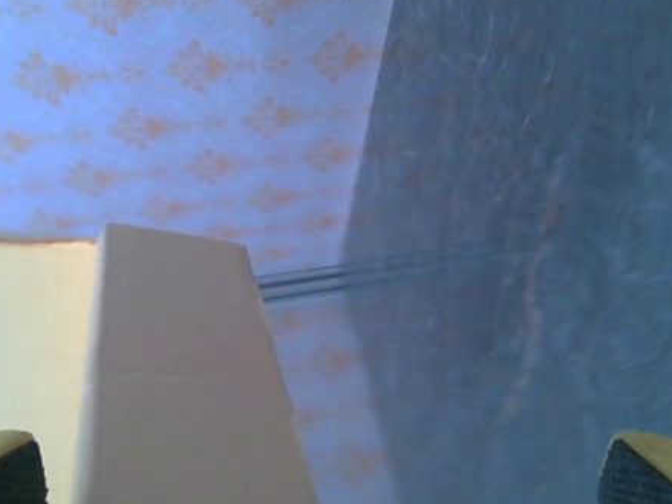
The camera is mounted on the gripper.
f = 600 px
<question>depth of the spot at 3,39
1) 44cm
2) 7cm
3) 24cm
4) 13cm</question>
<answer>1</answer>
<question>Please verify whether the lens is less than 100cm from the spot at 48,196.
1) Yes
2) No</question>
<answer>1</answer>
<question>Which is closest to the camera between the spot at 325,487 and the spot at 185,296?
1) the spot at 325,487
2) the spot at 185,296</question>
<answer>2</answer>
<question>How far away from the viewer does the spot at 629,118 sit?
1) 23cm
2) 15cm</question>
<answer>1</answer>
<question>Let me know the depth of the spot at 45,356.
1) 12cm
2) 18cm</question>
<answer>2</answer>
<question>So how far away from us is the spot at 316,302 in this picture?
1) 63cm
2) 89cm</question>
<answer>2</answer>
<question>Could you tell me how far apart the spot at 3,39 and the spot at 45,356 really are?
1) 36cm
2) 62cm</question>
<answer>1</answer>
